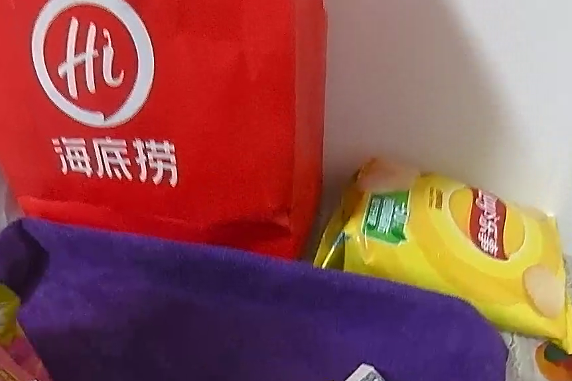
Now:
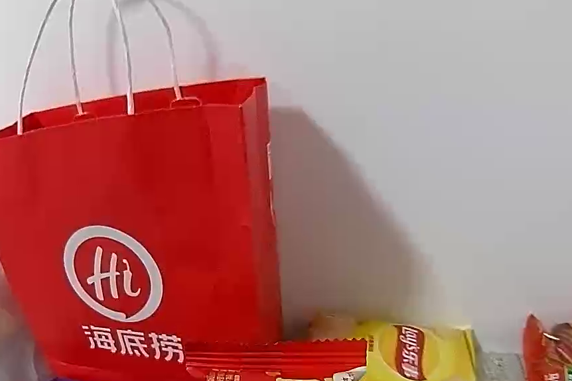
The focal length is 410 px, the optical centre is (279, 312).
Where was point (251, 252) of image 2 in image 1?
[289, 0]
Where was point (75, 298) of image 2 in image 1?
[44, 99]
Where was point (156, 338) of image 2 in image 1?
[142, 149]
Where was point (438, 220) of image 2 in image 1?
[537, 63]
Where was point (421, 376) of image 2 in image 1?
[501, 254]
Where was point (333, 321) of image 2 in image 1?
[391, 168]
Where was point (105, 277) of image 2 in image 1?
[81, 61]
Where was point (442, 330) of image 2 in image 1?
[526, 207]
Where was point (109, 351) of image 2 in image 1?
[84, 174]
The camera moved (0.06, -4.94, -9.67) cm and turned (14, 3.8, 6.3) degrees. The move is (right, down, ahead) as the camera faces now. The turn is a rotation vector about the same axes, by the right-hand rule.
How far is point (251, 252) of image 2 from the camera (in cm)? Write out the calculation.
In image 1: (289, 0)
Lens distortion: too large to triangulate
Depth ≈ 24.5 cm
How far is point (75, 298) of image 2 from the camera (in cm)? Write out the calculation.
In image 1: (44, 99)
Lens distortion: too large to triangulate
Depth ≈ 29.8 cm
